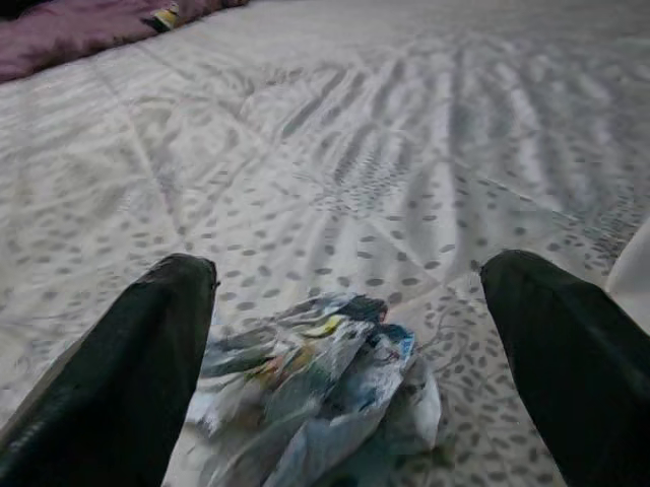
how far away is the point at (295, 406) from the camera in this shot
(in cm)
The depth is 13.0 cm.
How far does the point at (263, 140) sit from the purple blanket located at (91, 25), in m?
That's roughly 0.724 m.
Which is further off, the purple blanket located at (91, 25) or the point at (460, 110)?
The purple blanket located at (91, 25) is further.
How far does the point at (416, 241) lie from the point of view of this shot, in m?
About 0.228 m.
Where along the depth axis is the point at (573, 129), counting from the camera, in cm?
Maybe 34.0 cm.
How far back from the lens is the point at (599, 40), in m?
The depth is 0.587 m.
